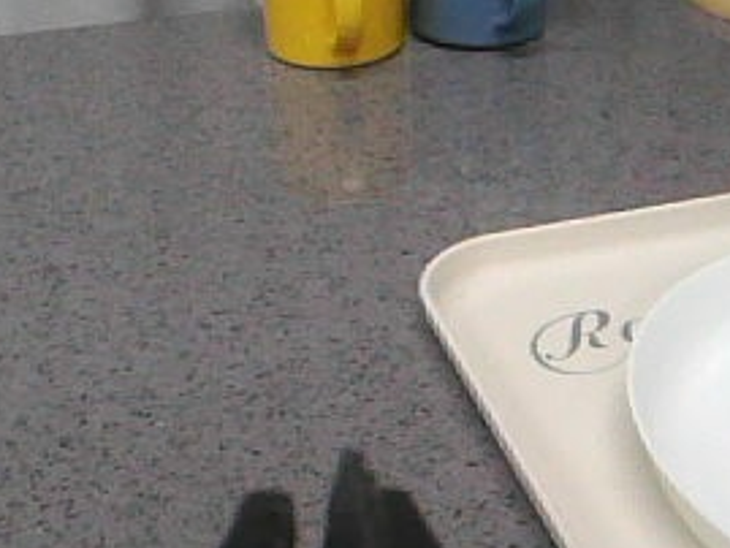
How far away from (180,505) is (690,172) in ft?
0.85

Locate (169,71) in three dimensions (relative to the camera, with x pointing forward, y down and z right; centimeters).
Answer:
(62.5, -9.5, -9.2)

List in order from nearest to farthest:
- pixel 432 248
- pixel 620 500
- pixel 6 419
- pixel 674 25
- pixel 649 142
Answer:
pixel 620 500 < pixel 6 419 < pixel 432 248 < pixel 649 142 < pixel 674 25

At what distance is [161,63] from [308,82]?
77 millimetres

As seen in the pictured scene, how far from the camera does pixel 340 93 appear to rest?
0.59m

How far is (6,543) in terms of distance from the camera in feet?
1.12

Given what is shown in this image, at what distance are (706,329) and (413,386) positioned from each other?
0.290 feet

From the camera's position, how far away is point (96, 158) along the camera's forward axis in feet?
1.78

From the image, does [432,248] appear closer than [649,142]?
Yes

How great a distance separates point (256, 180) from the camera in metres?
0.52

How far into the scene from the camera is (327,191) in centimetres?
51.2

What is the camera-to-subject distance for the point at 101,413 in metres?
0.39

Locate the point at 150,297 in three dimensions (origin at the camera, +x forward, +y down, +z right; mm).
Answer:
(446, 8, -72)

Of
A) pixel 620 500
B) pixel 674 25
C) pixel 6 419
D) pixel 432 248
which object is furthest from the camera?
pixel 674 25

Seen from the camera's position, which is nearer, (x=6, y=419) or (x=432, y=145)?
(x=6, y=419)

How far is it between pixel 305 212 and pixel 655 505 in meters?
0.20

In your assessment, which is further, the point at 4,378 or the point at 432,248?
the point at 432,248

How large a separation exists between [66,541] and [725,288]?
208mm

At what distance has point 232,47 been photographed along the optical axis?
650mm

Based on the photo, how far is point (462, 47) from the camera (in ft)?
2.08

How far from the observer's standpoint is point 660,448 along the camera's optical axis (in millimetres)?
348

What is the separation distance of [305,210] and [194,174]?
5.6 cm

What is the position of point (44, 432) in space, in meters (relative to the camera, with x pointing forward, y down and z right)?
(0.382, 0.046, -0.092)
